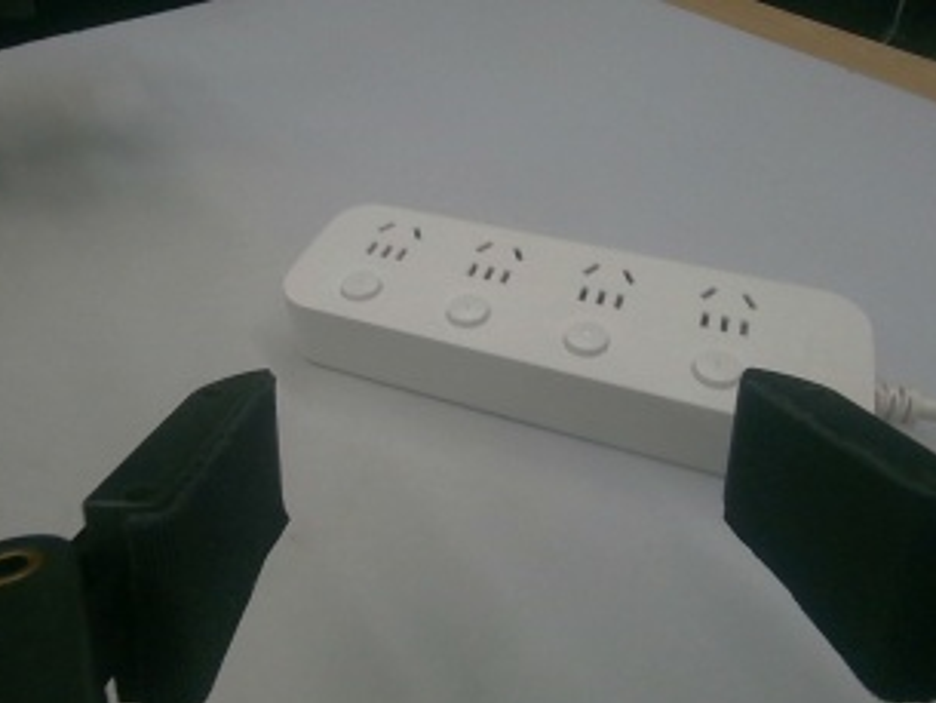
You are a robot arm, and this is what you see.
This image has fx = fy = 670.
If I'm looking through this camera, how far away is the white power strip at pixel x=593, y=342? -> I'd say 21.8 cm.
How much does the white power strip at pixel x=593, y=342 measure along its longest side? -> I make the white power strip at pixel x=593, y=342 about 19.6 cm.
